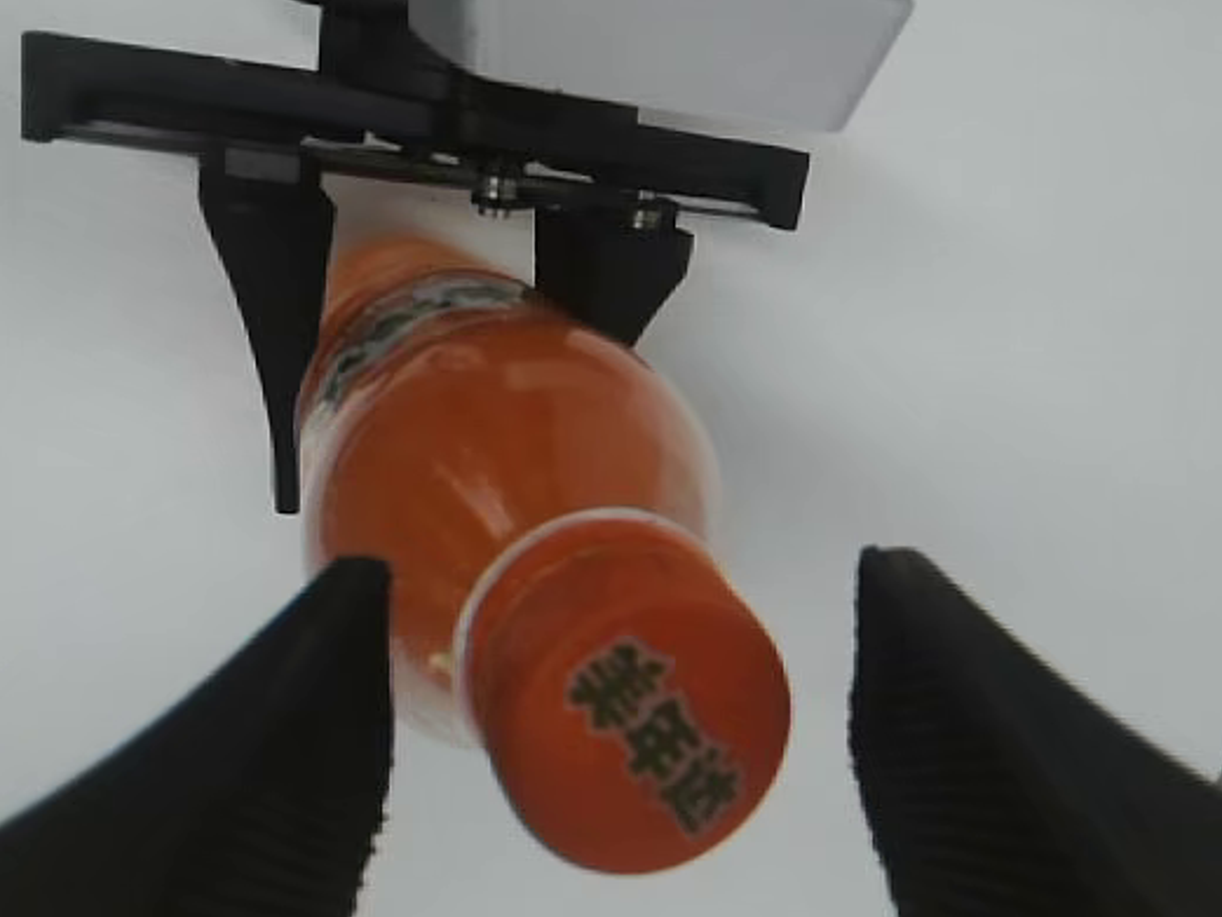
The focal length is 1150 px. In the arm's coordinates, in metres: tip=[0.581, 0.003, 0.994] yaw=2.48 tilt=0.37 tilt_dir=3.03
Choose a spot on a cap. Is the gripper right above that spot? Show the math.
Cap: at (643, 725)
Going straight down, the gripper lands at: (632, 645)
Offset right in the image ~ -0.004 m
Offset up in the image ~ -0.001 m
Image right, in the arm's axes = (cos(yaw), sin(yaw)) = (cos(2.48), sin(2.48)) = (-0.789, 0.614)
Image up, in the arm's axes = (-sin(yaw), cos(yaw)) = (-0.614, -0.789)
Move = offset right * image right + offset up * image up = -0.004 * (-0.789, 0.614) + (-0.001) * (-0.614, -0.789) = (0.004, -0.002) m
New position = tip + move = (0.581, 0.003) + (0.004, -0.002) = (0.585, 0.001) m
Length of the move = sqrt(0.004**2 + (-0.002)**2) = 0.004 m
Lined up (within 0.02 m)? 0.004 < 0.02, so yes
